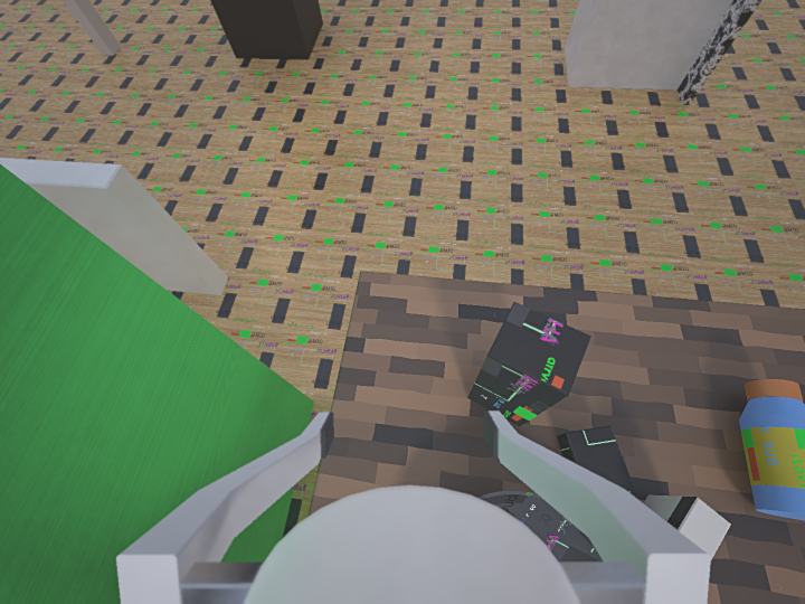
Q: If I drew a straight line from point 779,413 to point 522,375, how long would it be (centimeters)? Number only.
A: 20.5
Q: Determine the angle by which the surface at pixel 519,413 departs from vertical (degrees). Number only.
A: 0
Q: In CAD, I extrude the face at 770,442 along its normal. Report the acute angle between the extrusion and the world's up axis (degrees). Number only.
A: 57
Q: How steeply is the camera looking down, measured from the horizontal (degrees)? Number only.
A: 63
